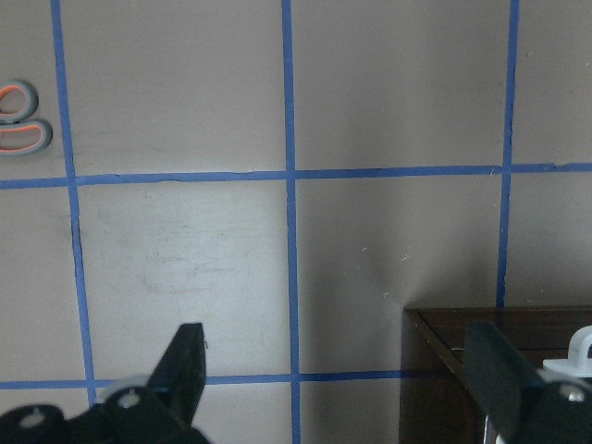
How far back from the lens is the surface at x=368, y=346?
48.9 cm
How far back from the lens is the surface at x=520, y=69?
47.5 cm
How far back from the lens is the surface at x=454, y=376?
37.0 cm
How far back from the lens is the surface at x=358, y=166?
47.9 cm
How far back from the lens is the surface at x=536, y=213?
48.4 cm
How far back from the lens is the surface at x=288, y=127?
47.5 cm
